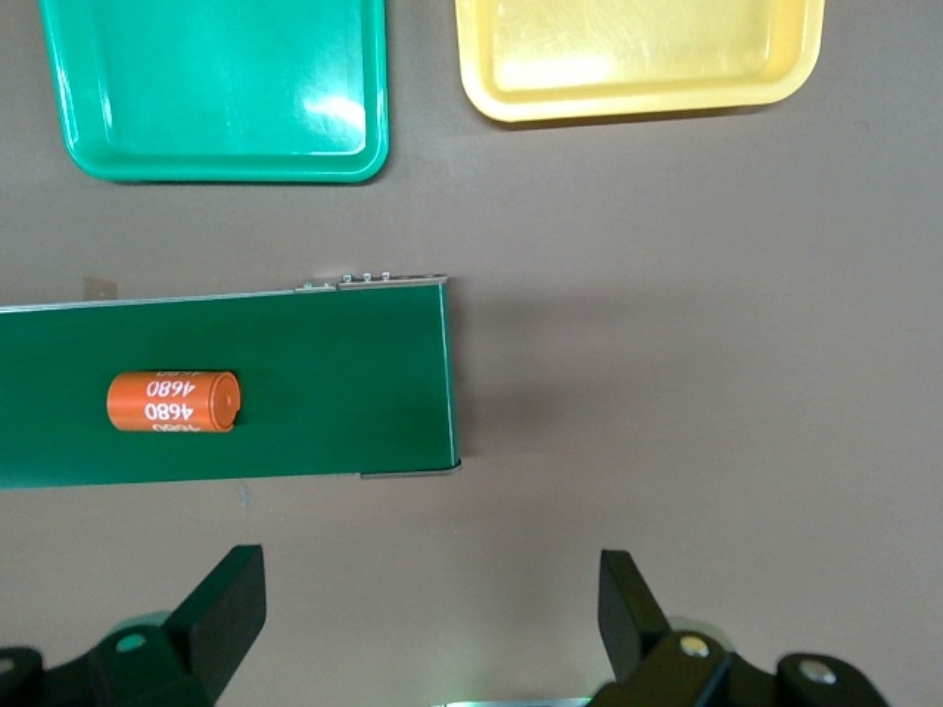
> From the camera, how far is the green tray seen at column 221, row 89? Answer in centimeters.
45.1 cm
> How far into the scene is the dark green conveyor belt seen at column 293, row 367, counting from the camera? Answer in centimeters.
44.2 cm
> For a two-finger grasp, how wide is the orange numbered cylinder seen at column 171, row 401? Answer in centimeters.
4.4 cm
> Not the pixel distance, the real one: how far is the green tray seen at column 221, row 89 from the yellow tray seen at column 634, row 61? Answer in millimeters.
327 mm
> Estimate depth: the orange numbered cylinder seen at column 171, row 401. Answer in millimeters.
415 mm
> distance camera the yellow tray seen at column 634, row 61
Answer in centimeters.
44.3 cm
